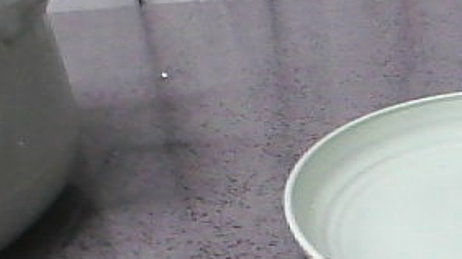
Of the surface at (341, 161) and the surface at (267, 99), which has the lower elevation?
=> It's the surface at (267, 99).
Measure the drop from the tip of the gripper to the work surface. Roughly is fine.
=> I'd estimate 0.11 metres.
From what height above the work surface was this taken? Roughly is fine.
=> The camera is at 0.19 metres.
